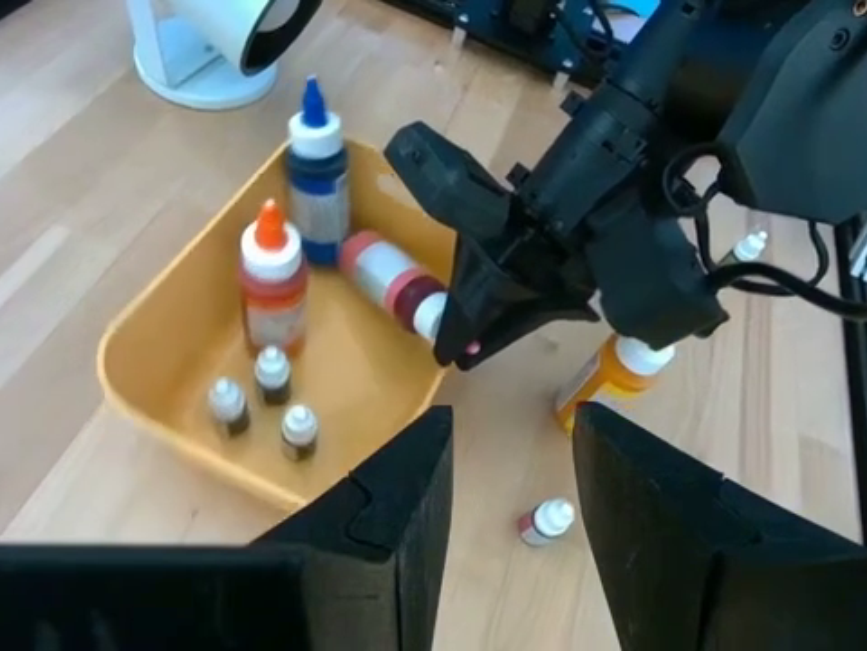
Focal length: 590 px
If the image were flipped top to bottom before planning, on which side, left or right, would the orange-capped bottle seen at column 273, row 270 appear?
left
Measuring in pixels up from the bottom edge of the photo, is the yellow bottle seen at column 618, row 373 at a greater height than the blue-capped bottle seen at column 316, row 160?
no
Which should a helper touch first if told to work through the objects from right to left in this photo, the yellow bottle seen at column 618, row 373 or the orange-capped bottle seen at column 273, row 270?
the yellow bottle
If the robot kept only the right half of the image, would the yellow bottle seen at column 618, row 373 still be visible?
yes
